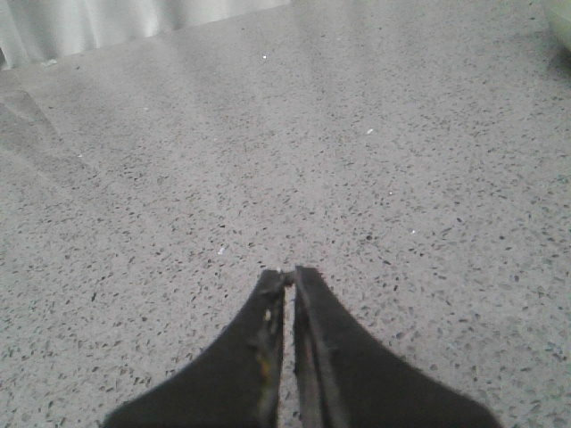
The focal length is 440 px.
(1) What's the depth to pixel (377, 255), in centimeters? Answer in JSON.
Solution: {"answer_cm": 18.6}
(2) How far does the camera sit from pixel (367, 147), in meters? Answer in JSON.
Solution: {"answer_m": 0.259}
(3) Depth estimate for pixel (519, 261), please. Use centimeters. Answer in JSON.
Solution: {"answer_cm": 16.7}
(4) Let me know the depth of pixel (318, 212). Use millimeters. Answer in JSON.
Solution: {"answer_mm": 219}
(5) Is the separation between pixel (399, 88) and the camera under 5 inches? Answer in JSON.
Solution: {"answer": false}
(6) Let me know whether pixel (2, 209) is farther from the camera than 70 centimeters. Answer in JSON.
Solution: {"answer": false}
